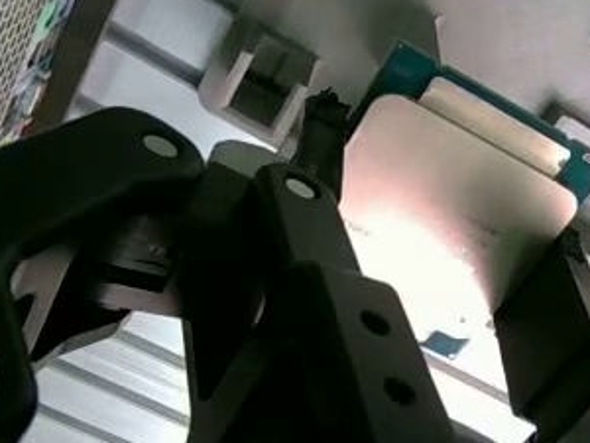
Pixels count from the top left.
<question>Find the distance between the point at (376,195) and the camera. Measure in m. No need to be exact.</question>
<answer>0.14 metres</answer>
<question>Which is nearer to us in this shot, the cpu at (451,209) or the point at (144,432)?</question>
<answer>the cpu at (451,209)</answer>
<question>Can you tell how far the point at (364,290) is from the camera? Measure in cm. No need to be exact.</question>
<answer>9 centimetres</answer>
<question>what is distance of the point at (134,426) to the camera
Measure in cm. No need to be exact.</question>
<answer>48 centimetres</answer>
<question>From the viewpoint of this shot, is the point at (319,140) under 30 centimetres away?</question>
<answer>yes</answer>
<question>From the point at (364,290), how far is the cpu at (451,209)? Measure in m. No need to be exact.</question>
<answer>0.06 metres</answer>
